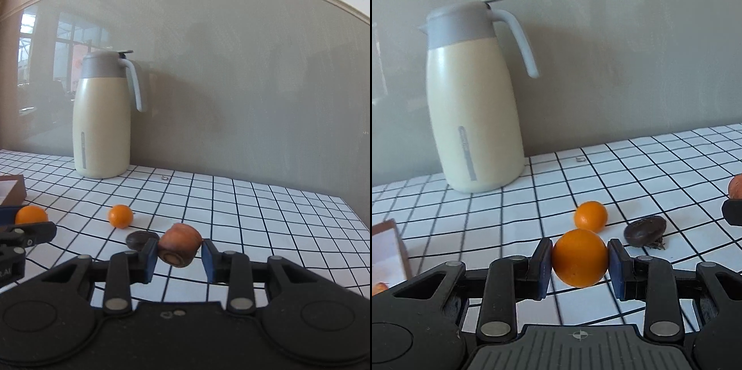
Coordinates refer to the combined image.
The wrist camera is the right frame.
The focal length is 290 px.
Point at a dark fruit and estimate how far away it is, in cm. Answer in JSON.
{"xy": [645, 230], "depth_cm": 26.9}
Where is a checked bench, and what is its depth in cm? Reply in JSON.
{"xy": [677, 157], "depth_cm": 46.7}
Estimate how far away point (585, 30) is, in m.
0.471
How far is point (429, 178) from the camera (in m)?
0.477
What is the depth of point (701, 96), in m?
0.567
